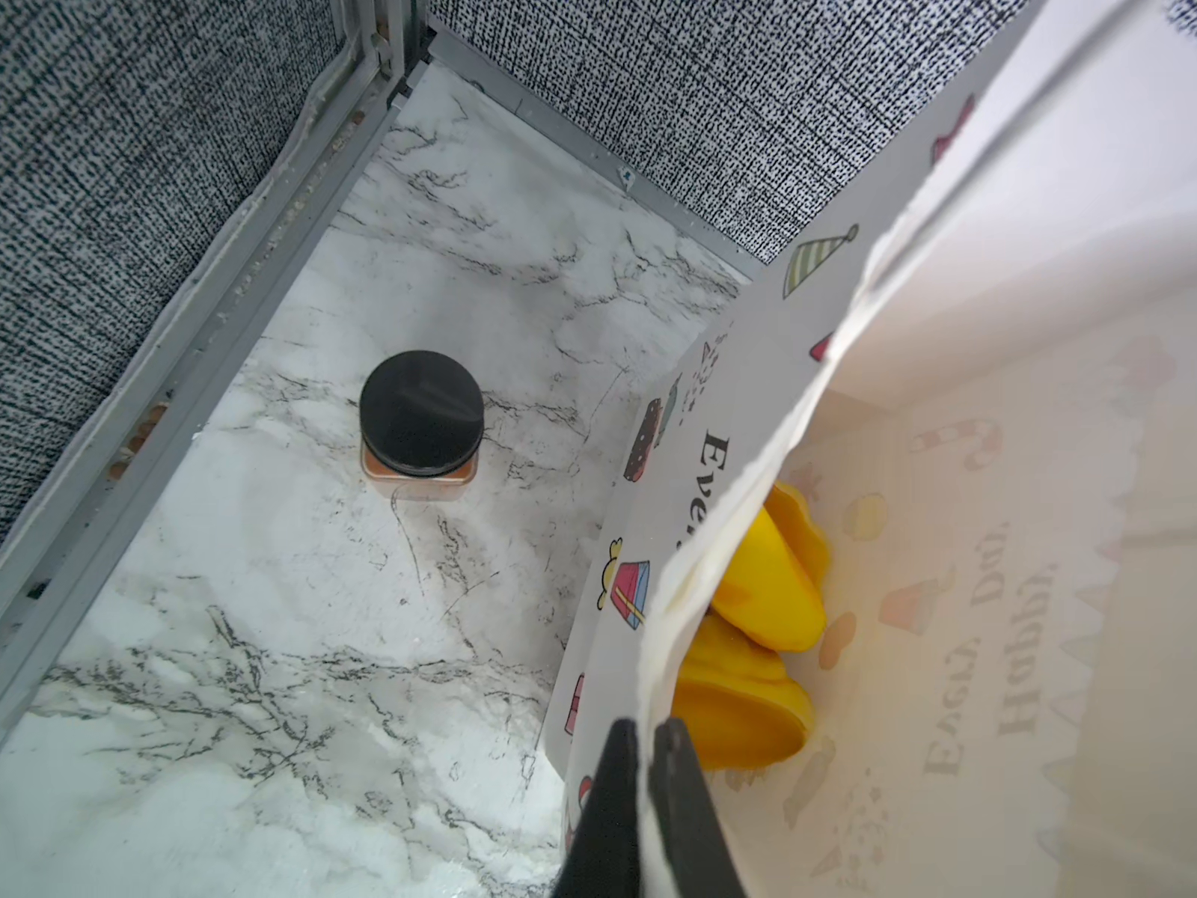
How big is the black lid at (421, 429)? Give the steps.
Physical span ≈ 4.3 cm
Edges: (421, 350), (421, 477)
Span in the image = 477 − 350 = 127 px
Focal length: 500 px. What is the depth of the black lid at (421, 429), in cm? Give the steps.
Depth = focal length × physical span / span in the image = 500 × 4.3 / 127 = 16.9 cm
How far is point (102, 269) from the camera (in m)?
0.245
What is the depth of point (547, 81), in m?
0.350
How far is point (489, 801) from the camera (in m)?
0.263
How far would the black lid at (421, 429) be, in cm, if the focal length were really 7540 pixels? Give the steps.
Depth = focal length × physical span / span in the image = 7540 × 4.3 / 127 = 255.3 cm
